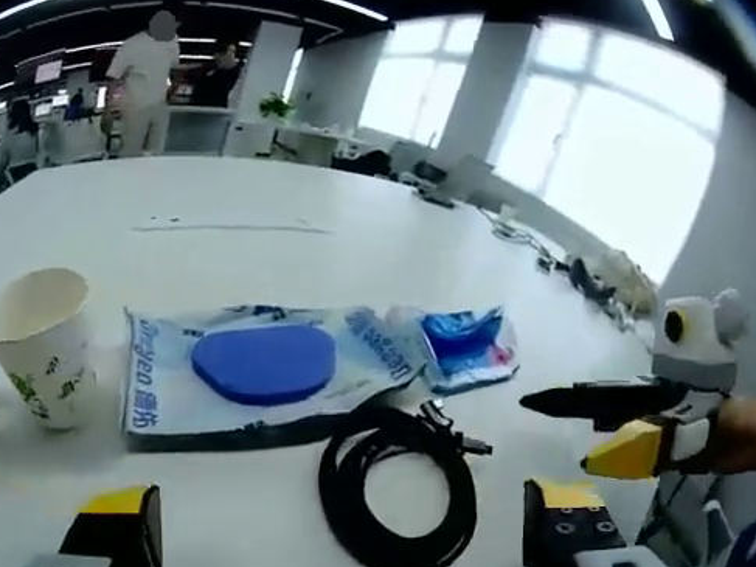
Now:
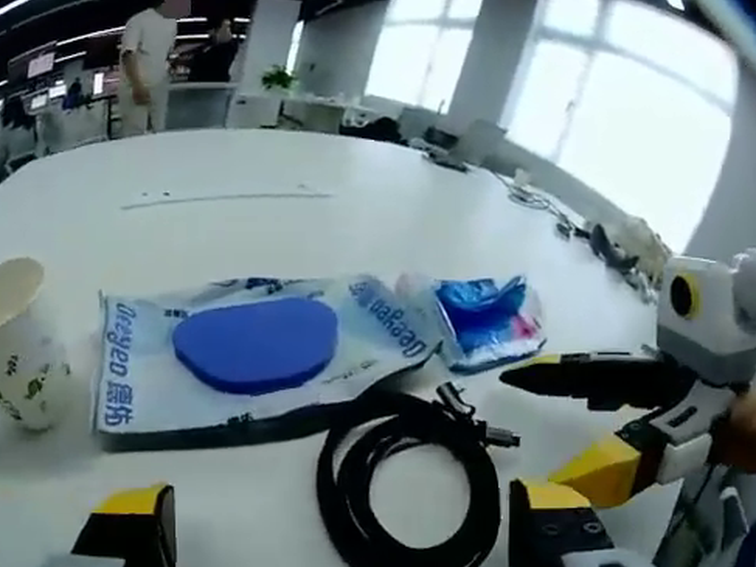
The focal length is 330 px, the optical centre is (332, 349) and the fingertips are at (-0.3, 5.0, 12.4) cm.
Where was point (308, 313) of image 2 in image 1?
[309, 338]
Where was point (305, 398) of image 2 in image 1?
[309, 410]
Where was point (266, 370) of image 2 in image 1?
[275, 385]
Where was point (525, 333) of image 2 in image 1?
[500, 360]
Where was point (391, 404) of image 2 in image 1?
[382, 417]
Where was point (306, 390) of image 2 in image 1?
[310, 403]
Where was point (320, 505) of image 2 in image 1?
[323, 503]
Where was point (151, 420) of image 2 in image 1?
[175, 424]
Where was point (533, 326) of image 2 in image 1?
[507, 354]
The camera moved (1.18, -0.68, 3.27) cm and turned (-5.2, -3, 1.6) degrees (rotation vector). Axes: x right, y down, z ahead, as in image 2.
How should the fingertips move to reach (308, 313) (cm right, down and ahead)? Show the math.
Match in image 1: (309, 338)
Lens distortion: small
Without the rotation = (309, 338) rotated by (5.2, 3, -1.6) degrees = (326, 308)
Shift in x = 326 − 308 = 18 px
Pixels from centre = 326 − 332 = -6 px
Depth = (focal length × move right − pixels from centre × move ahead) ÷ shift = (330 × 1.18 − (-6) × 3.27) ÷ 18 = (389.4 − (-19.62)) ÷ 18 = 409.02 ÷ 18 = 22.7 cm
Right of the camera = (x − centre x) × depth ÷ focal length = (308 − 332) × 22.7 ÷ 330 = -1.7 cm
Down from the camera = (y − centre y) × depth ÷ focal length = (313 − 349) × 22.7 ÷ 330 = -2.5 cm
Offset = (right, down, depth) − fingertips = (-1.7, -2.5, 22.7) − (-0.3, 5.0, 12.4) = (-1.4, -7.5, 10.3) cm
Is that point where the fingertips would close? no
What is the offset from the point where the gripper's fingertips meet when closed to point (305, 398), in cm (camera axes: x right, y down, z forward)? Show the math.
Match in image 1: (309, 410)
Lens distortion: small
Without the rotation = (309, 410) rotated by (5.2, 3, -1.6) degrees = (328, 380)
Shift in x = 328 − 305 = 23 px
Pixels from centre = 328 − 332 = -4 px
Depth = (focal length × move right − pixels from centre × move ahead) ÷ shift = (330 × 1.18 − (-4) × 3.27) ÷ 23 = (389.4 − (-13.08)) ÷ 23 = 402.48 ÷ 23 = 17.5 cm
Right of the camera = (x − centre x) × depth ÷ focal length = (305 − 332) × 17.5 ÷ 330 = -1.4 cm
Down from the camera = (y − centre y) × depth ÷ focal length = (398 − 349) × 17.5 ÷ 330 = 2.6 cm
Offset = (right, down, depth) − fingertips = (-1.4, 2.6, 17.5) − (-0.3, 5.0, 12.4) = (-1.1, -2.4, 5.1) cm
Is that point where the fingertips would close? no
